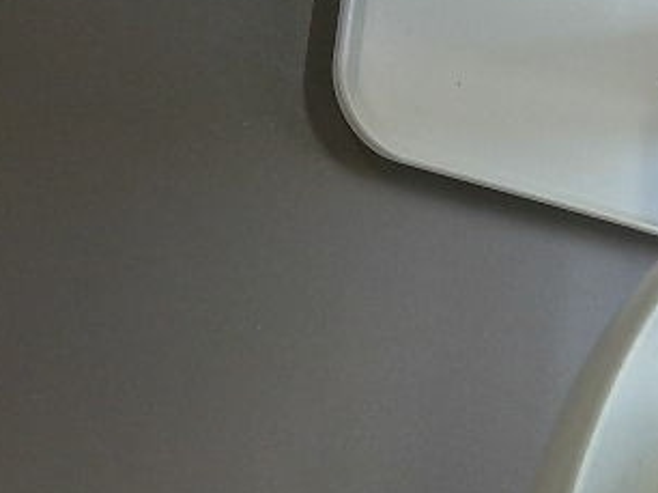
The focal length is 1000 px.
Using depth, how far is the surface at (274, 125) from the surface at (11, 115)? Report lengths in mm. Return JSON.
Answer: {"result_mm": 93}
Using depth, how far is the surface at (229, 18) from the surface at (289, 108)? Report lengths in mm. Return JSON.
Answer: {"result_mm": 40}
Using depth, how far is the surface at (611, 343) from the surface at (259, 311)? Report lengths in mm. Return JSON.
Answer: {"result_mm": 238}
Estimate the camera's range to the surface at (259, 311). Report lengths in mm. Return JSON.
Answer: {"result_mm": 381}
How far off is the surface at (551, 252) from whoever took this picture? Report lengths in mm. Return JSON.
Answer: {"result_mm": 450}
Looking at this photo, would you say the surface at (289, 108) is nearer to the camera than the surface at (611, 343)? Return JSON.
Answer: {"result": false}
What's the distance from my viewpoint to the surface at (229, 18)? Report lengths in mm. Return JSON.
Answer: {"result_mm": 390}
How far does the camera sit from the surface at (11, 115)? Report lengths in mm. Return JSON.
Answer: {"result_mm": 350}
